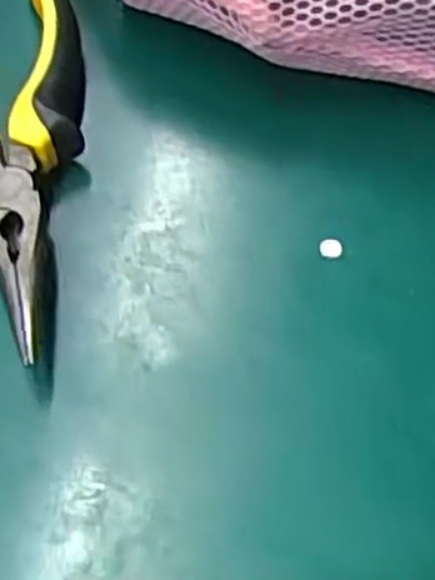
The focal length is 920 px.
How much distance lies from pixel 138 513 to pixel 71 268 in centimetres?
7.9

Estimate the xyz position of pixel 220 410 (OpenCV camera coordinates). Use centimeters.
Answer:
(0.1, 3.4, 25.9)

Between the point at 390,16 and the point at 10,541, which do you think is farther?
the point at 390,16

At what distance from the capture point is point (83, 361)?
0.877ft

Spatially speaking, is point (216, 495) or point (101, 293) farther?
point (101, 293)

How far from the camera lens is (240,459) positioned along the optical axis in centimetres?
25.2

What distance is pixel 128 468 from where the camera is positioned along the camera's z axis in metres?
0.25

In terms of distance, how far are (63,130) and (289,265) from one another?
3.25 inches

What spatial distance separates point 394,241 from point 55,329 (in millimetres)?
107

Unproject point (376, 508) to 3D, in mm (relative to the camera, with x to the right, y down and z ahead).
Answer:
(43, 59, 247)

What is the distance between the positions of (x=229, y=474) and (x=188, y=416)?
0.02 metres

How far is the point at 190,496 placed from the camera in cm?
24.8

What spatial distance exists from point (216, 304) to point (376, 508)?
76 millimetres

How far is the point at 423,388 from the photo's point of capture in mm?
262

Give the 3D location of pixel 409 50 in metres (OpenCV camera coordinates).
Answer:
(0.062, -0.077, 0.289)

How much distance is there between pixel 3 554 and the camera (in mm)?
242

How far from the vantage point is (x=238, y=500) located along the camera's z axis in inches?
9.72

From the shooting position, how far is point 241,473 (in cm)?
25.1

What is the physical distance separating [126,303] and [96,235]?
0.089 ft

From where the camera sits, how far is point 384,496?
24.8 centimetres

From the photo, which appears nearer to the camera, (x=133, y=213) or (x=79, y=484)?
(x=79, y=484)
